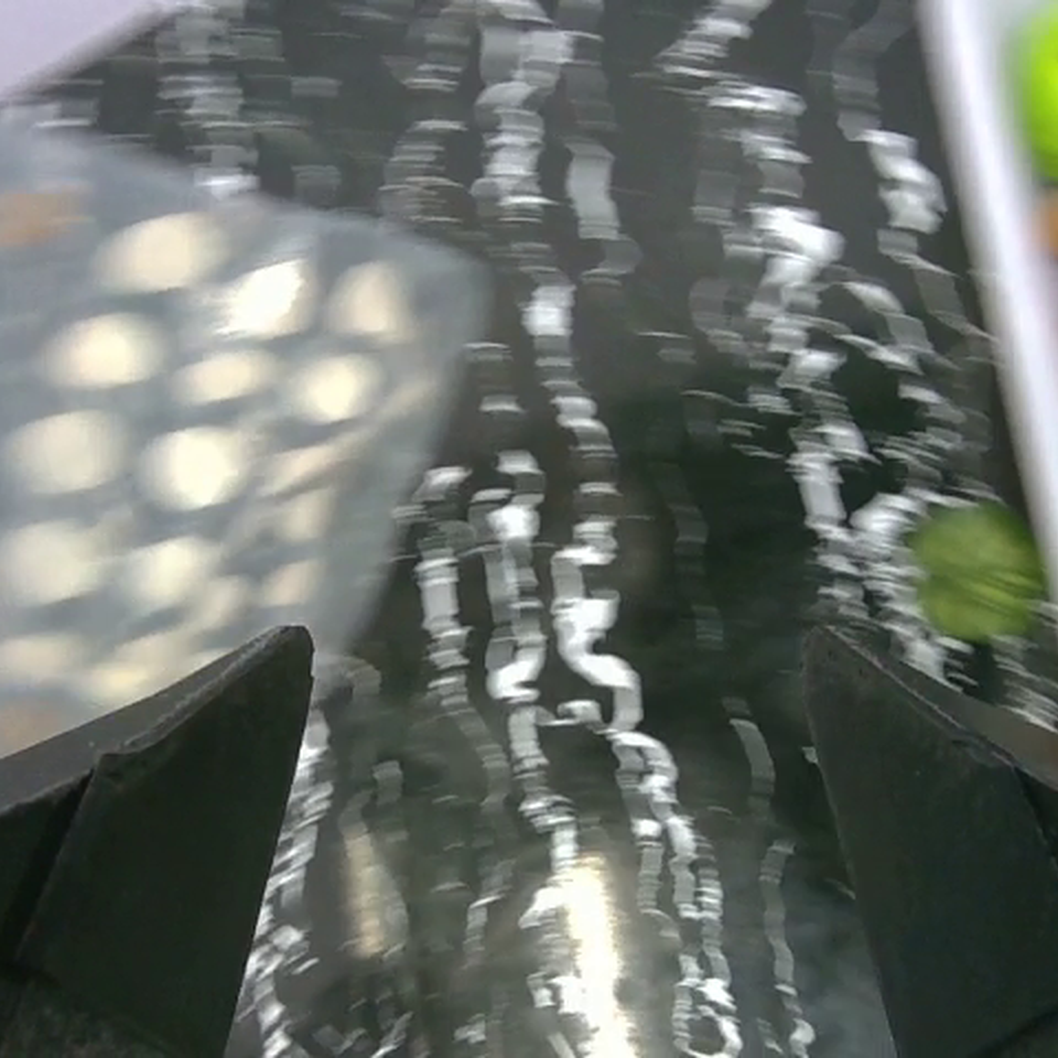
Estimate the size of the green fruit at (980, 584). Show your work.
Physical size ≈ 5.1 cm
Opposite edges: (969, 507), (989, 638)
Size in the image = √((989 - 969)² + (638 - 507)²) = 133 px
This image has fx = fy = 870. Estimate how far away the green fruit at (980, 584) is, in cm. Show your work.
Distance from the camera = focal length · physical size / size in the image = 870 · 5.1 / 133 = 33.4 cm
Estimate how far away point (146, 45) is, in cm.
60.4
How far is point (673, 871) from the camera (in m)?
0.37
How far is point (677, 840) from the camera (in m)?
0.37
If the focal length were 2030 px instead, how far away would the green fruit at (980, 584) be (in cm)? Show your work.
Distance from the camera = focal length · physical size / size in the image = 2030 · 5.1 / 133 = 77.8 cm
